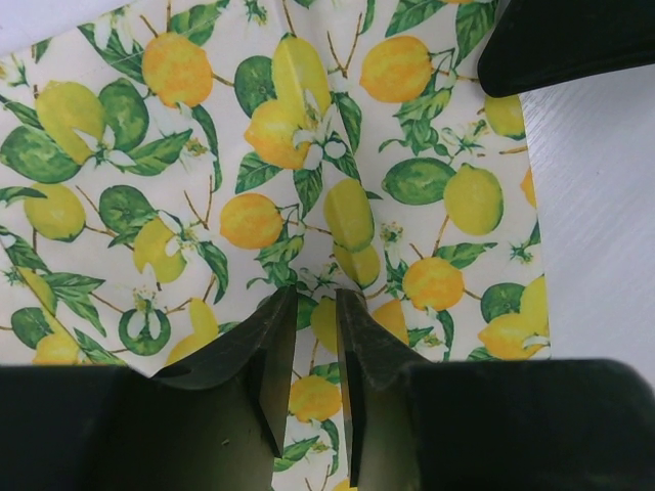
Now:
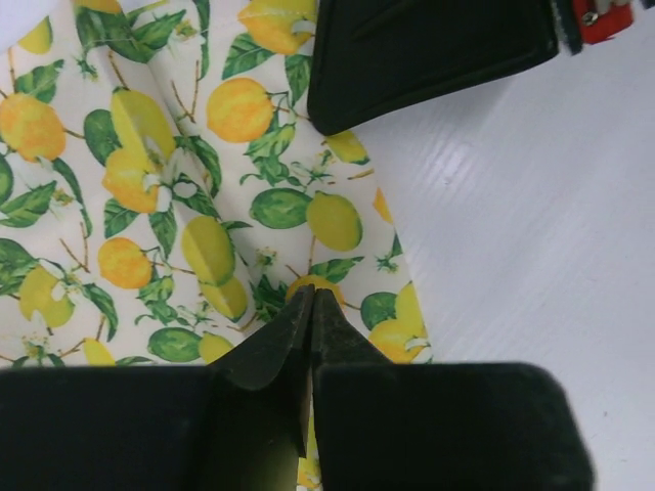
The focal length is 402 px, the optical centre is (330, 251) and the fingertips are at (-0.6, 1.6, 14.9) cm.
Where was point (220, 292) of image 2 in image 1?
[354, 257]
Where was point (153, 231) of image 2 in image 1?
[295, 188]
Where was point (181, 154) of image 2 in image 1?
[335, 112]
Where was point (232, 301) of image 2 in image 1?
[364, 267]
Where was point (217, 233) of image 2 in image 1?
[360, 198]
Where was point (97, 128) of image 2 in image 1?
[251, 76]
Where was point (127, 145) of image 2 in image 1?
[283, 97]
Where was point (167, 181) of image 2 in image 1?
[320, 139]
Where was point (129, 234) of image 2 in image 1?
[265, 190]
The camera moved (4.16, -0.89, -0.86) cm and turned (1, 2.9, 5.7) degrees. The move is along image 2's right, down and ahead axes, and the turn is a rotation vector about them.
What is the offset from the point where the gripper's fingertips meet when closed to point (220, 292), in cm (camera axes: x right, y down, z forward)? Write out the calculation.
In image 1: (354, 257)
Lens distortion: small
Without the rotation = (354, 257) rotated by (-1, -2.9, -5.7) degrees = (334, 263)
Parallax in x = 334 - 220 = 114 px
Pixels from centre = 334 - 330 = 4 px
Depth = (focal length * move right - pixels from centre * move ahead) / parallax = (402 * 4.16 - 4 * (-0.86)) / 114 = (1672.32 - (-3.44)) / 114 = 1675.76 / 114 = 14.7 cm
Right of the camera = (x - centre x) * depth / focal length = (220 - 330) * 14.7 / 402 = -4.0 cm
Down from the camera = (y - centre y) * depth / focal length = (292 - 251) * 14.7 / 402 = 1.5 cm
Offset = (right, down, depth) - fingertips = (-4.0, 1.5, 14.7) - (-0.6, 1.6, 14.9) = (-3.4, -0.1, -0.2) cm
Between the fingers? maybe
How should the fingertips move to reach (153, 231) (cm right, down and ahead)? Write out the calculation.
In image 1: (295, 188)
Lens distortion: small
Without the rotation = (295, 188) rotated by (-1, -2.9, -5.7) degrees = (269, 200)
Parallax in x = 269 - 153 = 116 px
Pixels from centre = 269 - 330 = -61 px
Depth = (focal length * move right - pixels from centre * move ahead) / parallax = (402 * 4.16 - (-61) * (-0.86)) / 116 = (1672.32 - 52.46) / 116 = 1619.86 / 116 = 14.0 cm
Right of the camera = (x - centre x) * depth / focal length = (153 - 330) * 14.0 / 402 = -6.2 cm
Down from the camera = (y - centre y) * depth / focal length = (231 - 251) * 14.0 / 402 = -0.7 cm
Offset = (right, down, depth) - fingertips = (-6.2, -0.7, 14.0) - (-0.6, 1.6, 14.9) = (-5.6, -2.3, -0.9) cm
Between the fingers? no
